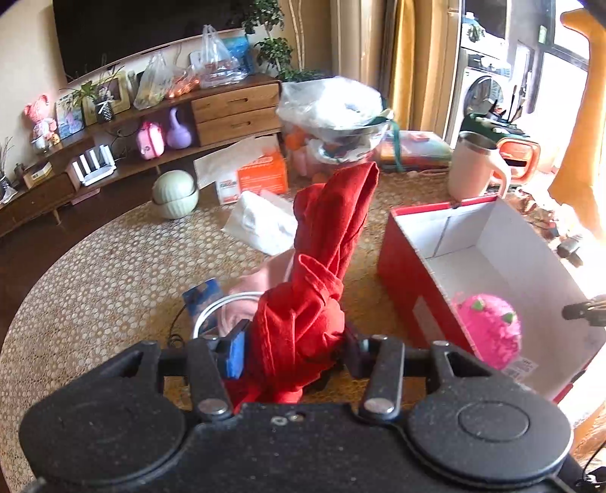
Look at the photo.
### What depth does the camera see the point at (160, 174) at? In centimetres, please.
approx. 149 cm

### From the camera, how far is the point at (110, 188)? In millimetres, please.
approx. 1471 mm

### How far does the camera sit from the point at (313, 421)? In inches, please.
approx. 2 in

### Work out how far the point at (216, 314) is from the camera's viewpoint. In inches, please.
approx. 12 in

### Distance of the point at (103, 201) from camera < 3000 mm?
yes

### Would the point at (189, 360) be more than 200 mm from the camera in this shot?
no

